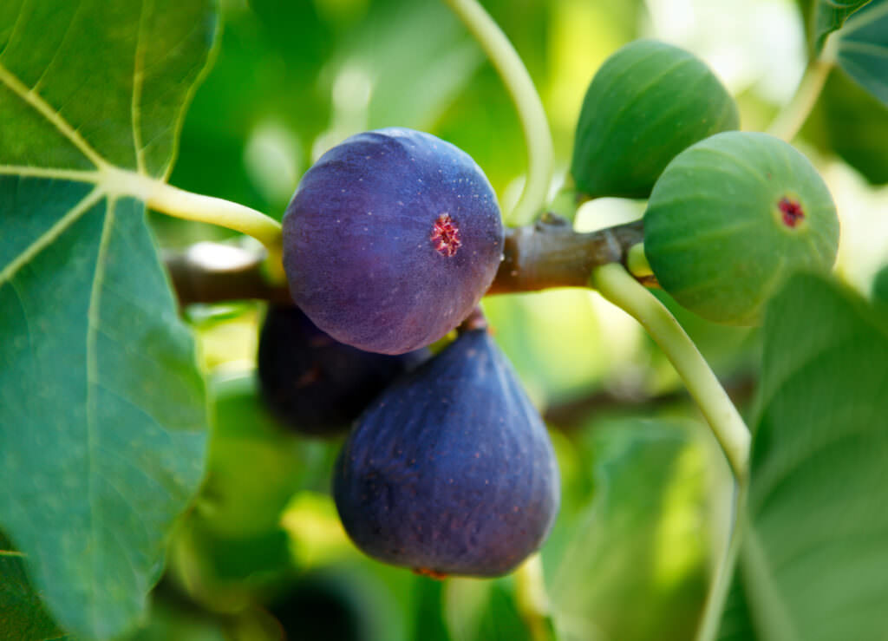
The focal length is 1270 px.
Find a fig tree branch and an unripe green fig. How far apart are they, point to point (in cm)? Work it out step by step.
Fig tree branch: at (516, 271), depth ≈ 28.1 cm
Unripe green fig: at (738, 224), depth ≈ 24.6 cm
Difference across the image ≈ 4.2 cm
Depth difference = 28.1 - 24.6 = 3.5 cm
Total distance = sqrt(difference across the image^2 + depth difference^2) = sqrt(4.2^2 + 3.5^2) = 5.5 cm
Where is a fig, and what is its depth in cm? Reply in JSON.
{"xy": [450, 467], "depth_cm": 26.8}
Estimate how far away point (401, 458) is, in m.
0.272
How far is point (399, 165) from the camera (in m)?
0.250
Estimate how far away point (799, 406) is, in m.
0.222
